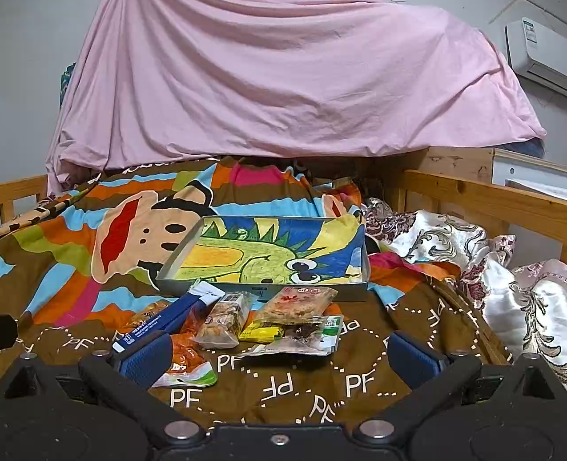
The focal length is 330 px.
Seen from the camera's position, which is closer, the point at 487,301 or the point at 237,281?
the point at 487,301

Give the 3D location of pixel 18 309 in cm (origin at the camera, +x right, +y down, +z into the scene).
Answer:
(-39.8, 11.1, 37.0)

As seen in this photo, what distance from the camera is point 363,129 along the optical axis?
2.767 ft

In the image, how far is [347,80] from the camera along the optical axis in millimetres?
817

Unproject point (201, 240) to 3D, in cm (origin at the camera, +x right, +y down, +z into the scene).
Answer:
(-17.8, 2.0, 70.6)

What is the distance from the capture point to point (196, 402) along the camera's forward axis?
0.285 meters

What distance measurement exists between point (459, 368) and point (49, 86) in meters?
1.643

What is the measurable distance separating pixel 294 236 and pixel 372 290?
0.242m

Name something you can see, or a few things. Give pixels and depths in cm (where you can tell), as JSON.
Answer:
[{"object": "tray", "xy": [263, 292]}, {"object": "snacks", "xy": [259, 326], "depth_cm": 40.6}]

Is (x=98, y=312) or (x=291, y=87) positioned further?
(x=291, y=87)

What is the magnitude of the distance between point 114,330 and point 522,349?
0.475m

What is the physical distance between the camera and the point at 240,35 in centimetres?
90.1

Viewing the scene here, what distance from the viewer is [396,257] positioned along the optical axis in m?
0.517

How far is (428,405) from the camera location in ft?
0.199

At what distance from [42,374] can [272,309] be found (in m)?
0.348

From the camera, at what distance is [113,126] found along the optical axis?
101.1cm

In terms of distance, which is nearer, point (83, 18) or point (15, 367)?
point (15, 367)

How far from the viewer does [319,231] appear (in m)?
0.706
